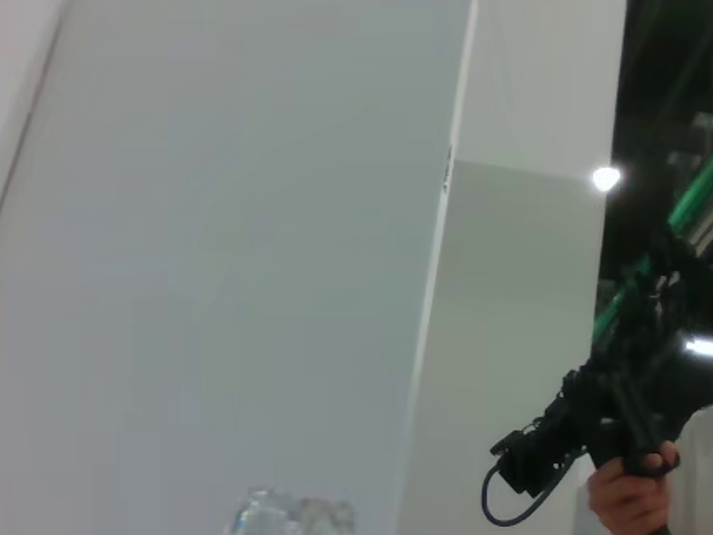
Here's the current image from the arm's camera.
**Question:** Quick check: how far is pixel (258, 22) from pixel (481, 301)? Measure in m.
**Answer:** 1.103

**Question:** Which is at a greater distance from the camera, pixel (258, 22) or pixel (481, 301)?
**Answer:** pixel (481, 301)

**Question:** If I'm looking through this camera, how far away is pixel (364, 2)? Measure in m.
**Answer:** 0.958

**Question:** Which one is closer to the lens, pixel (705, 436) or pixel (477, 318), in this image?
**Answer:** pixel (705, 436)

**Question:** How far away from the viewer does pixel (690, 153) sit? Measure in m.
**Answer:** 5.115

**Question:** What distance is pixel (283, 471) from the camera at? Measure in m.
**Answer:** 0.770

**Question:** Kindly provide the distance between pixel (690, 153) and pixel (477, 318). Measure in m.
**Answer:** 3.553

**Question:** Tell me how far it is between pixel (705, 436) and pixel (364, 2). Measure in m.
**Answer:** 0.626

